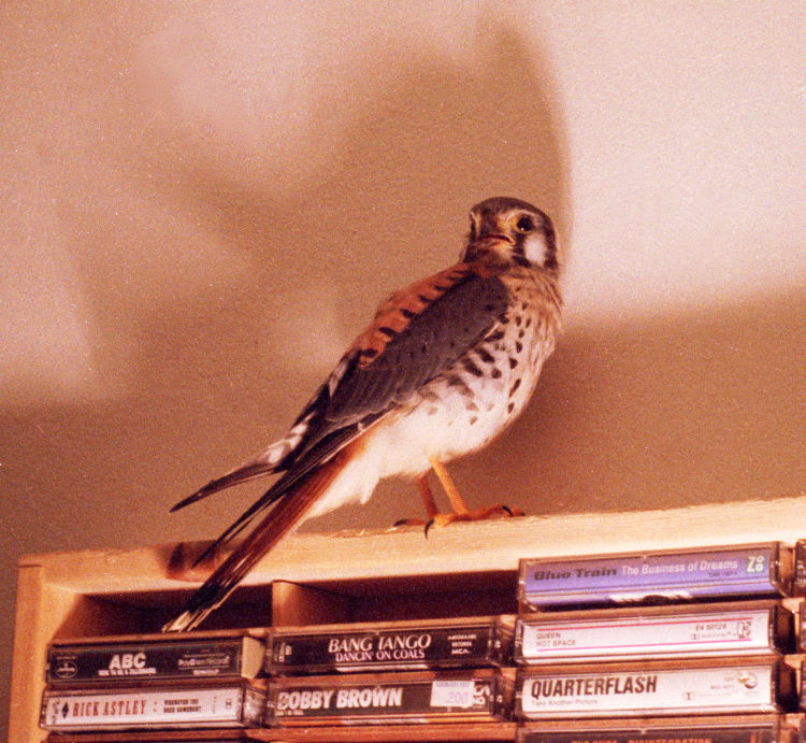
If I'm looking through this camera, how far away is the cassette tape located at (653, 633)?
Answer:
0.720 meters.
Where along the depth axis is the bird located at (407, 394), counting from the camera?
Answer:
0.806 meters.
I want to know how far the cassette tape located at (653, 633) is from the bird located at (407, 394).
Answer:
0.155 meters.
